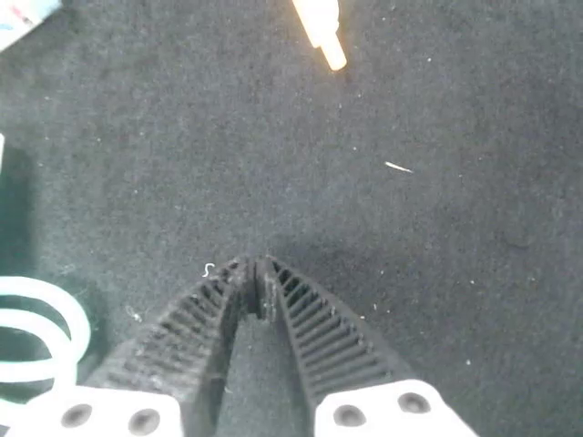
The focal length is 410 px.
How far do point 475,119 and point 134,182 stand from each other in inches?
4.70

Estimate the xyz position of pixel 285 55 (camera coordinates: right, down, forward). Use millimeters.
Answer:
(0, -55, 144)

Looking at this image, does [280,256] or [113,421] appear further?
[280,256]

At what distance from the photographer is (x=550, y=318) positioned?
0.459ft

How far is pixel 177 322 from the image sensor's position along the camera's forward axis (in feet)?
0.31

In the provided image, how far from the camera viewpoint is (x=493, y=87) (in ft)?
0.47

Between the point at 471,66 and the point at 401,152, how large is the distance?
0.04 m

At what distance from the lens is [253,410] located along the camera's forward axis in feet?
0.45

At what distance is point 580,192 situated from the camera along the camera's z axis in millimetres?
142

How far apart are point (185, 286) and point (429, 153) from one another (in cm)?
9.5

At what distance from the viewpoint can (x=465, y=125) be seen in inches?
5.65

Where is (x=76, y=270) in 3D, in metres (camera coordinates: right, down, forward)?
(-0.070, 0.020, 0.138)

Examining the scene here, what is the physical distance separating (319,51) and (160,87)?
56 mm

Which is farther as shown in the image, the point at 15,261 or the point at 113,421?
the point at 15,261

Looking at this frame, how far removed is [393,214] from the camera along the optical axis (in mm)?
141

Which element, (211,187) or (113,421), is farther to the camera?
(211,187)

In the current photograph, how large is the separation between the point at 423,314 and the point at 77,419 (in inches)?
4.19

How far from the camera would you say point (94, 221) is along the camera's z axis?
14.0cm

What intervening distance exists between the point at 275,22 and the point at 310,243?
78 millimetres

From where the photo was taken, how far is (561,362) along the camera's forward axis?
13.9 cm

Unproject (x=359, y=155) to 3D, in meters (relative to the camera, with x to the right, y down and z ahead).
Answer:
(0.025, -0.020, 0.143)
